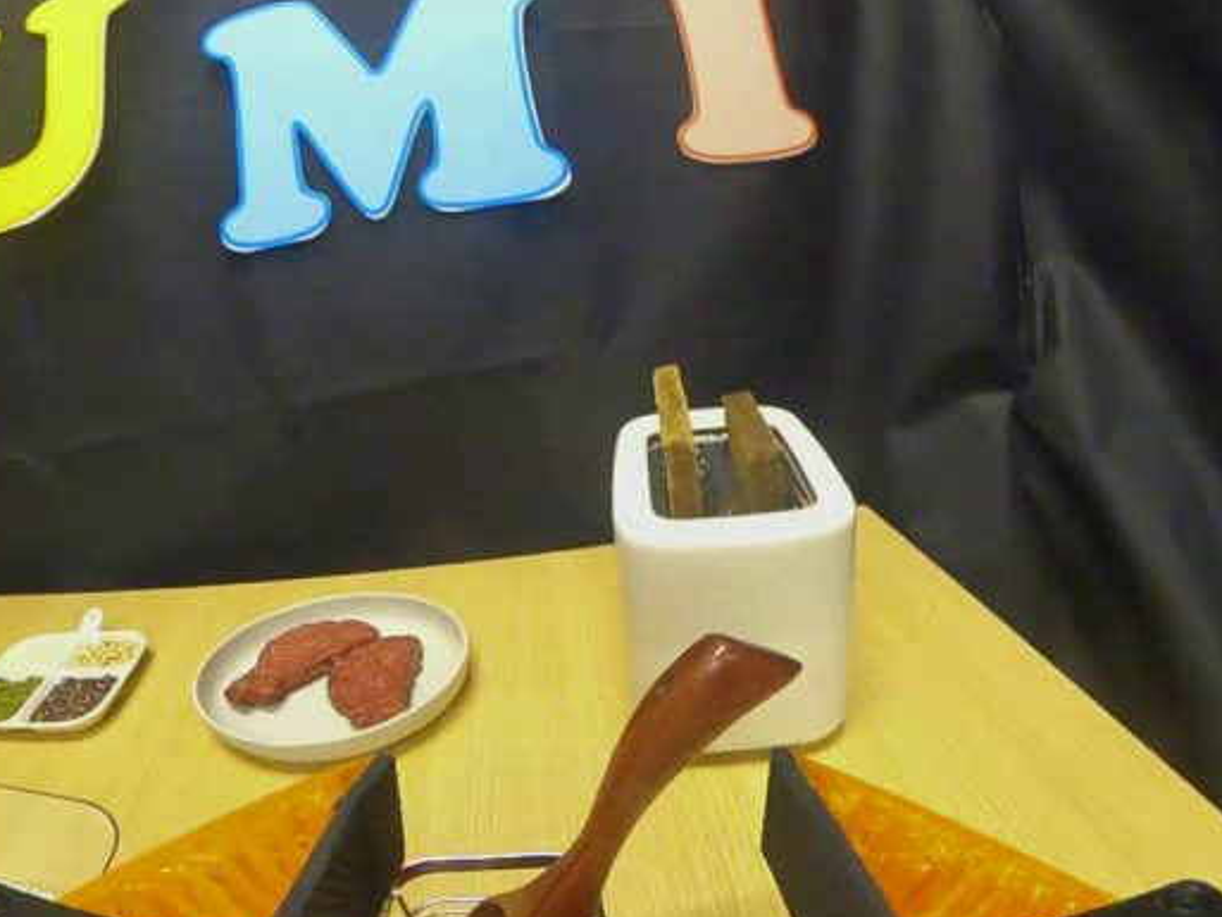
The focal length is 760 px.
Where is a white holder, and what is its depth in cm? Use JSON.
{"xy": [742, 579], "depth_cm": 36.1}
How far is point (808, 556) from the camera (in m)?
0.36
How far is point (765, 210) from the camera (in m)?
0.76
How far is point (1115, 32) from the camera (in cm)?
55.4
